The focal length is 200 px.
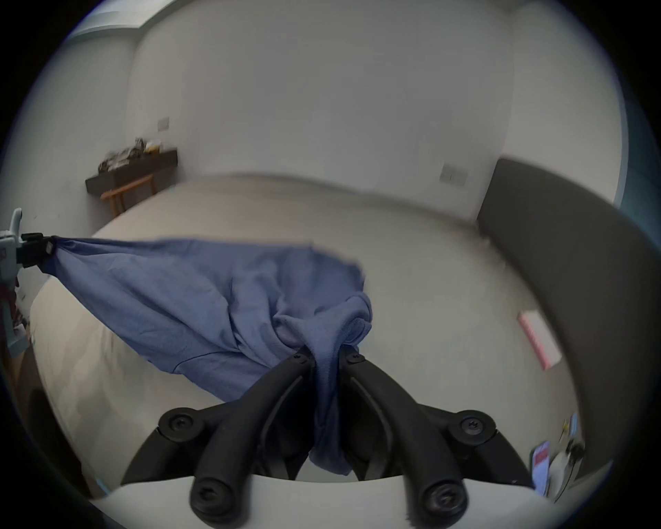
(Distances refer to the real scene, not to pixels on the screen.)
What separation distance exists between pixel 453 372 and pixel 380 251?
0.39 m

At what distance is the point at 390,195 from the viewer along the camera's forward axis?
110.4cm

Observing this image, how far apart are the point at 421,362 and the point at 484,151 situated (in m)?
1.25

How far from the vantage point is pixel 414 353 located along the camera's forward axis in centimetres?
32.0

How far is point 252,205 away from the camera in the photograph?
0.77 m

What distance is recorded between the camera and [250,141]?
1021 millimetres

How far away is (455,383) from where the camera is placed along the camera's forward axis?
10.52 inches

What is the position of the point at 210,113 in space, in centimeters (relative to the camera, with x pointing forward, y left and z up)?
(90.5, 83.0, 103.9)

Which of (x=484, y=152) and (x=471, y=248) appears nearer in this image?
(x=471, y=248)

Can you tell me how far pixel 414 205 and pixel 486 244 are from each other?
0.47m

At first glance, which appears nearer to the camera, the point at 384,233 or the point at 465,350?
the point at 465,350

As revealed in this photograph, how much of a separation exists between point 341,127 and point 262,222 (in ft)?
2.43

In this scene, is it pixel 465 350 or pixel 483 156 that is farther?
pixel 483 156

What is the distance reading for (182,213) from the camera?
658 millimetres

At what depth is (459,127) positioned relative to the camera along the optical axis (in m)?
0.77

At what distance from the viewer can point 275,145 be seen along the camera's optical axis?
1.02 meters

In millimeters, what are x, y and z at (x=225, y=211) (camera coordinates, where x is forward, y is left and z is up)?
(693, 423, 213)

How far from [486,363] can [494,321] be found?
6.19 inches

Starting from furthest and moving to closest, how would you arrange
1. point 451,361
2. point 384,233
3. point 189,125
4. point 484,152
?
point 189,125, point 484,152, point 384,233, point 451,361

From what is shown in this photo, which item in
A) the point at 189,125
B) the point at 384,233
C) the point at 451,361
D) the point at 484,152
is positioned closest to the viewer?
the point at 451,361

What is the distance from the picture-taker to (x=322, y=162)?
105.5 cm

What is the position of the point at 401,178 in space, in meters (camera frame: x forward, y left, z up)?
(1.031, -0.415, 0.507)

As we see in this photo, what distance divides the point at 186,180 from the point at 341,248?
1531mm
